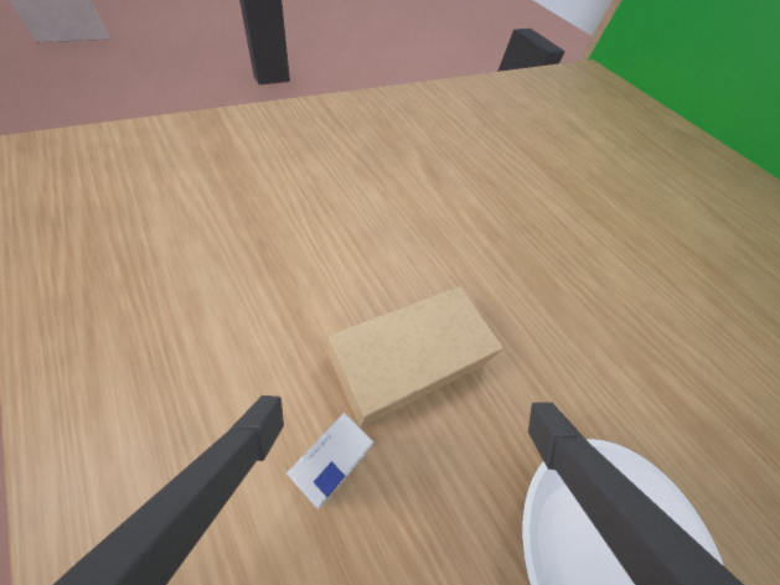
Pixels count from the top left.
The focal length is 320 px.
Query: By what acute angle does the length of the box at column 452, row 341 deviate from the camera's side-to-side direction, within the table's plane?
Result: 27 degrees
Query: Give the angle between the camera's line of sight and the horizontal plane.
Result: 56 degrees
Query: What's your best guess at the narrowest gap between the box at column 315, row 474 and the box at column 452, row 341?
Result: 0.013 m
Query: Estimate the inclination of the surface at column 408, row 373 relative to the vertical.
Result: 90 degrees
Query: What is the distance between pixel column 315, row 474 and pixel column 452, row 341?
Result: 0.125 m
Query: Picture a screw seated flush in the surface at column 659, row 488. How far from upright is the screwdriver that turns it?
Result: 55 degrees
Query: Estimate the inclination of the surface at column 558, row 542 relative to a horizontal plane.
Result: 0 degrees
